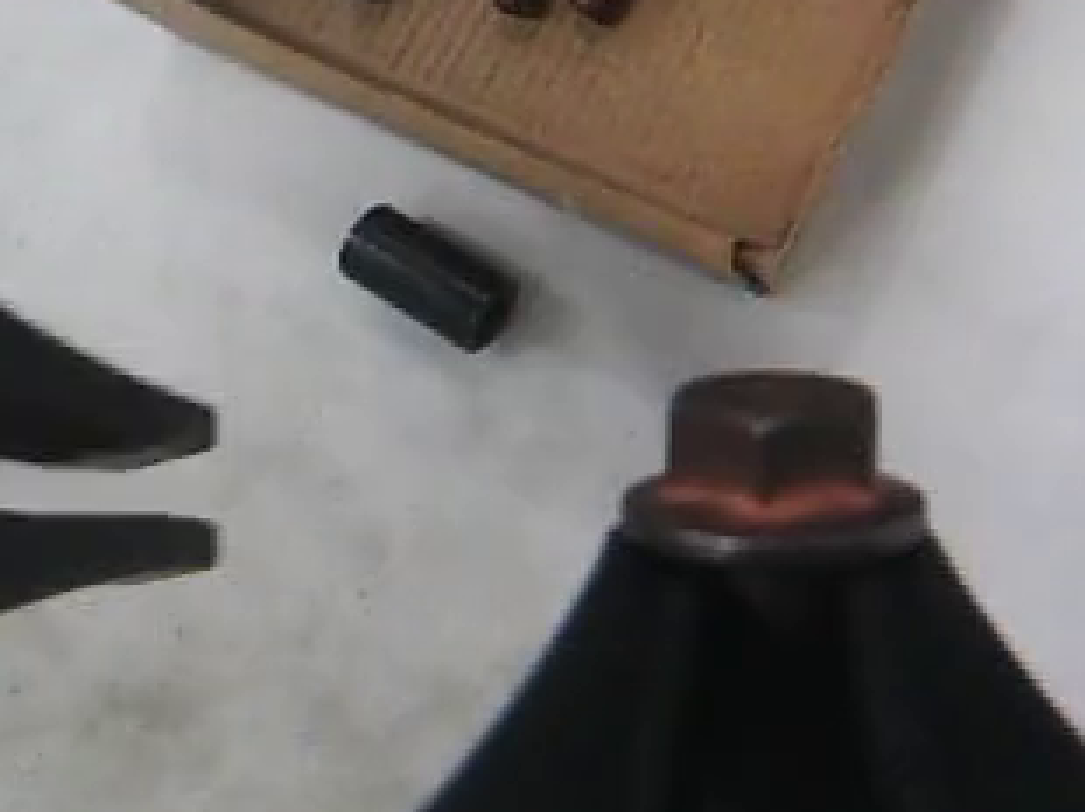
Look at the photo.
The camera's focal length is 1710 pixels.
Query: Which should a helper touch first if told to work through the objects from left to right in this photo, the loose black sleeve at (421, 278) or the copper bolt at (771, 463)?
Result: the loose black sleeve
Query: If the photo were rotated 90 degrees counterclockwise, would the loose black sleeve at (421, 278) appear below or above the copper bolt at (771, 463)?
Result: below
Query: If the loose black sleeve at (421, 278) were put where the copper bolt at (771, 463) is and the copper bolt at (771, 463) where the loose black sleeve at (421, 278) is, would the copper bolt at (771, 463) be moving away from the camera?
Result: yes
